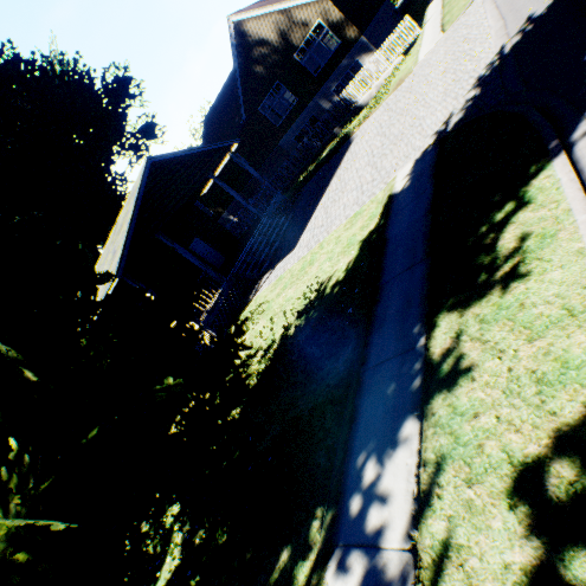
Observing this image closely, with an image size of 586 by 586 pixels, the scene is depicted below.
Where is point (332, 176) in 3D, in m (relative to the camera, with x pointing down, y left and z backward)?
(-5.33, -1.78, -17.07)

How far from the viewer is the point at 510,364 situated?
11.9 feet

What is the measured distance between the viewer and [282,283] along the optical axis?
12.9m

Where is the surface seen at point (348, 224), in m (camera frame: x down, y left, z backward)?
(-2.00, -1.60, -10.81)

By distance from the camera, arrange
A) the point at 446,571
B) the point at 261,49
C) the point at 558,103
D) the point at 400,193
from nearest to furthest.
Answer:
the point at 446,571 → the point at 558,103 → the point at 400,193 → the point at 261,49

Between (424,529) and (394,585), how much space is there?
51 centimetres

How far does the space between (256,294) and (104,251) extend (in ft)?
35.3

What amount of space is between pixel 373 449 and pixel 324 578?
1.34 metres

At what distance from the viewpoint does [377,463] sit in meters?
4.29

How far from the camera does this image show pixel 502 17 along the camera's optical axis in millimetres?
10604

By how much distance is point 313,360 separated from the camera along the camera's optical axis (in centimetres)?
736

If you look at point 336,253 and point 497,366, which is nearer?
point 497,366

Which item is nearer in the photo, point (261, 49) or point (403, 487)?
point (403, 487)

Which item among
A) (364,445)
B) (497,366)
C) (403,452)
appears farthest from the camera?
(364,445)

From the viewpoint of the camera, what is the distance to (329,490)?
468cm

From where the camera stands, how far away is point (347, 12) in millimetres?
24807

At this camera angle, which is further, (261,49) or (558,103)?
(261,49)

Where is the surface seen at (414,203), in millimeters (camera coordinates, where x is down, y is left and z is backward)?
(-1855, -2489, -7647)

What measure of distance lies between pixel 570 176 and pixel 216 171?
19.2m

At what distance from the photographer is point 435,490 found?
3.50 meters

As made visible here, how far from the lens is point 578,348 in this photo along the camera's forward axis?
3172mm

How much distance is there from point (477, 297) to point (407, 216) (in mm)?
3434

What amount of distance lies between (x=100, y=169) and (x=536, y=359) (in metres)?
39.8
